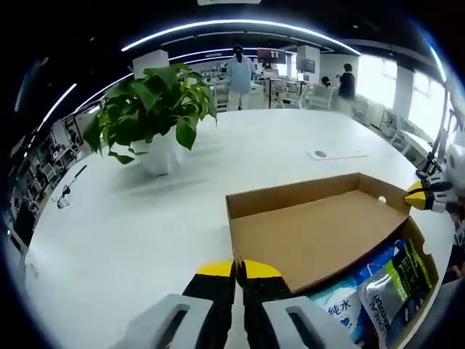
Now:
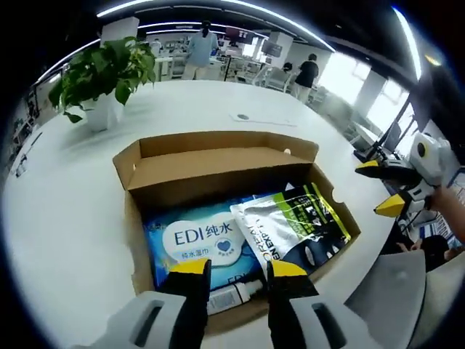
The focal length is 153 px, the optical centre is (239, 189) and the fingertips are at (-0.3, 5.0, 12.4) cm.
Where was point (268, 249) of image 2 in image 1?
[382, 319]
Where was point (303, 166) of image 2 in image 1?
[403, 222]
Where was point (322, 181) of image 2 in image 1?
[416, 234]
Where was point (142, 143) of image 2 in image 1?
[231, 201]
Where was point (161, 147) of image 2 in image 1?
[253, 204]
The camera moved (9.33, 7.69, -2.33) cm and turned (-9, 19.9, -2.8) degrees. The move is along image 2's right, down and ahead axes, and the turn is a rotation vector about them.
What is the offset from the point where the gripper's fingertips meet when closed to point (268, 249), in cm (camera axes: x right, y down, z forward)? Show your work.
Same point in image 1: (382, 319)
Lens distortion: too large to triangulate
Estimated depth: about 15.8 cm
Right of the camera: about 3.2 cm
Down from the camera: about 6.6 cm
Offset = (right, down, depth) - fingertips = (3.2, 6.6, 15.8) - (-0.3, 5.0, 12.4) = (3.5, 1.6, 3.4) cm
Is that point where the fingertips would close? no
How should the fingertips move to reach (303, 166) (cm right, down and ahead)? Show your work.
Same point in image 1: (403, 222)
Lens distortion: too large to triangulate
Estimated depth: about 24.7 cm
Right of the camera: about 11.0 cm
Down from the camera: about -4.1 cm
Offset = (right, down, depth) - fingertips = (11.0, -4.1, 24.7) - (-0.3, 5.0, 12.4) = (11.3, -9.1, 12.3) cm
Is that point where the fingertips would close? no
